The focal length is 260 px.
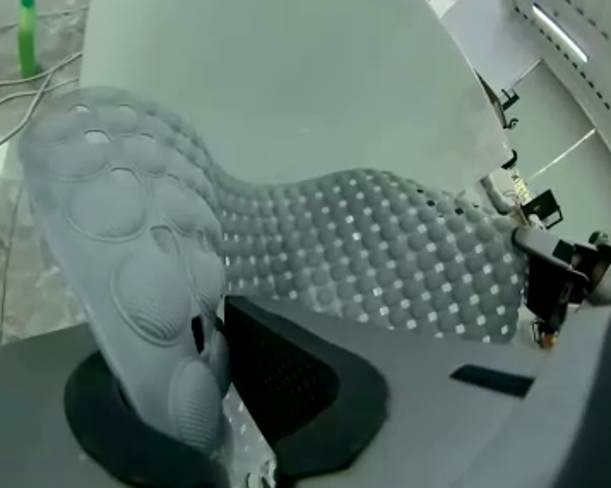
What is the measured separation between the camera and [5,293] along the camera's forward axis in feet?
0.793

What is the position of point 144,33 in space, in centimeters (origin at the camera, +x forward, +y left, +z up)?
(14.3, 13.2, 18.2)

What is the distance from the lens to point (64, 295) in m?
0.313

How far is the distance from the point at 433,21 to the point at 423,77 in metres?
0.094

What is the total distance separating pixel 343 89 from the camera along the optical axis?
0.297 meters

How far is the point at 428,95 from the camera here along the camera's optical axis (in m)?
0.367

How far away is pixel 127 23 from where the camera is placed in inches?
5.14

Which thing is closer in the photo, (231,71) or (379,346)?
(379,346)

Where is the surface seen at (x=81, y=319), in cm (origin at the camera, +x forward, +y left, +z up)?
(32.7, 34.6, -15.2)

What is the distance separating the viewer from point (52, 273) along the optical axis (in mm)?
304

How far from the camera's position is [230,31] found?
0.570ft

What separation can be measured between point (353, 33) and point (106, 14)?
0.254 meters

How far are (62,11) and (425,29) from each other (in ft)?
3.499

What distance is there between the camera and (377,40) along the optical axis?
0.785 feet

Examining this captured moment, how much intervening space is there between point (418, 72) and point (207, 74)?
0.949 feet

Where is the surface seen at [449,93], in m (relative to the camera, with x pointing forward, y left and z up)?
(0.381, -0.255, 0.225)

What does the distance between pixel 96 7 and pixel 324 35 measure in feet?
0.768

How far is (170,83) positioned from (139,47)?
0.168 feet

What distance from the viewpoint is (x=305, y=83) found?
10.50 inches
